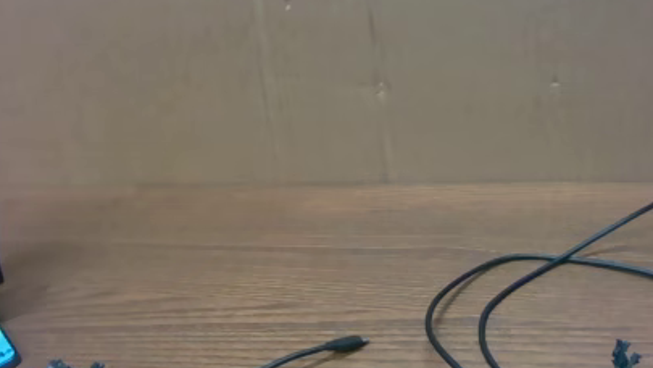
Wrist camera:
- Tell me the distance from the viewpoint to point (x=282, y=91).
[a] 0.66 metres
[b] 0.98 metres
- a
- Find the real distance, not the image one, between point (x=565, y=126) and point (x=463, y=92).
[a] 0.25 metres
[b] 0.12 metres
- b
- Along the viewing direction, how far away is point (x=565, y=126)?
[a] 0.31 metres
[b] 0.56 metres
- b
